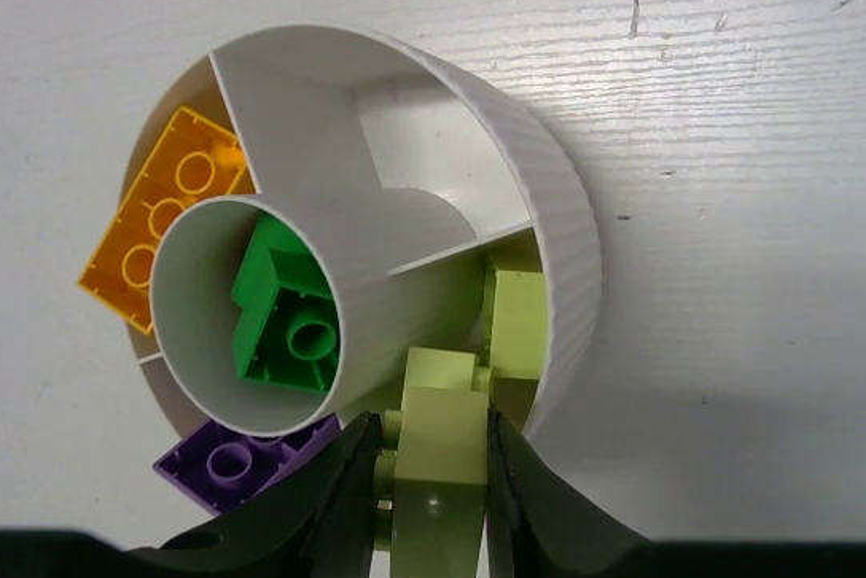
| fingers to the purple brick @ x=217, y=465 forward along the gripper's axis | 0.013m |
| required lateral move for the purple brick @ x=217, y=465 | left |
